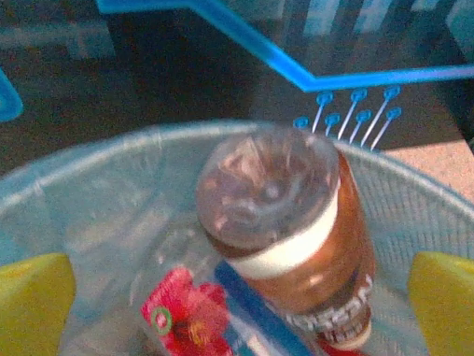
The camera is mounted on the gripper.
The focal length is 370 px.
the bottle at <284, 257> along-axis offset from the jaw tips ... 1.7 cm.
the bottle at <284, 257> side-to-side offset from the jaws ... 1.4 cm right.
